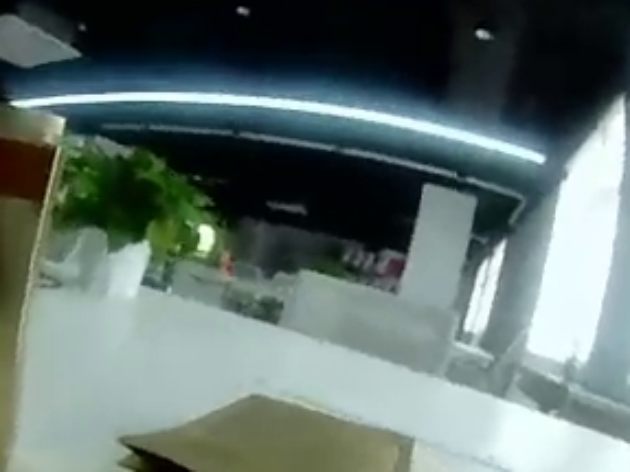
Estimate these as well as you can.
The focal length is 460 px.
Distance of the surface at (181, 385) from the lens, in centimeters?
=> ~40cm
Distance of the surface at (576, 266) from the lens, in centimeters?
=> ~320cm
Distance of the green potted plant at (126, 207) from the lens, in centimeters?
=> ~84cm
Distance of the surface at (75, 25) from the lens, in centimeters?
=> ~349cm
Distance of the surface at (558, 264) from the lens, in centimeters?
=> ~355cm
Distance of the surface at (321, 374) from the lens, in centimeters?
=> ~66cm
